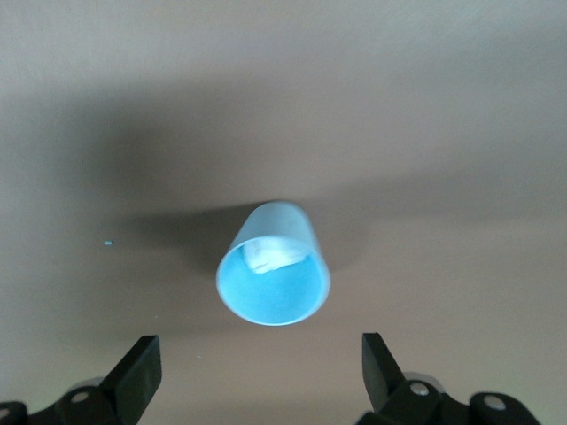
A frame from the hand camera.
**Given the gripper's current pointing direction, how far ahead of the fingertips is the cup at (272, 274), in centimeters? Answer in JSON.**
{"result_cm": 14.2}

